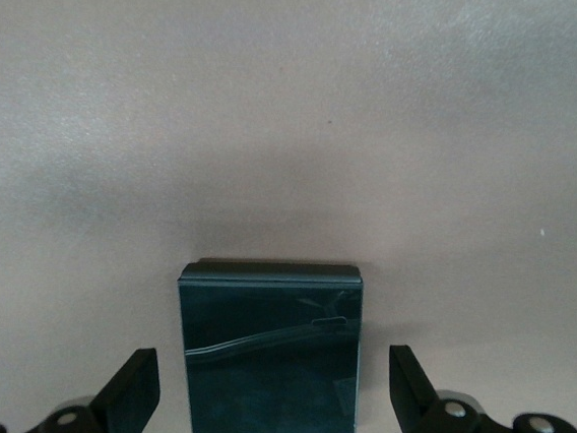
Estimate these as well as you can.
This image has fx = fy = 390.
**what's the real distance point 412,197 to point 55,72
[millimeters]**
Roughly 146 mm.

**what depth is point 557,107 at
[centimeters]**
Roughly 14.0 cm.

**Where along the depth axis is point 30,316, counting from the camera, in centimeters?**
Roughly 18.2 cm.

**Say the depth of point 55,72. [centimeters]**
Roughly 15.1 cm.

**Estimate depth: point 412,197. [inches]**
Roughly 6.0 in.

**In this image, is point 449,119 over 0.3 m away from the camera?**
No.

